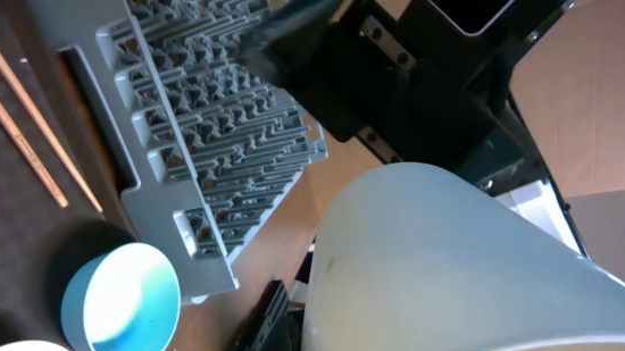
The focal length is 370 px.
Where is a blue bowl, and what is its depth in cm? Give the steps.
Position in the image: (119, 308)
Edge pixels: (72, 278), (174, 329)
Apparent size = sqrt((174 - 72)**2 + (329 - 278)**2) = 114 px
Real size ~ 11.7 cm
Distance = focal length * real size / apparent size = 370 * 11.7 / 114 = 38.0 cm
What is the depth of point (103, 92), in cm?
36.0
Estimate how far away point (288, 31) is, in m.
0.165
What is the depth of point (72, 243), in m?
0.349
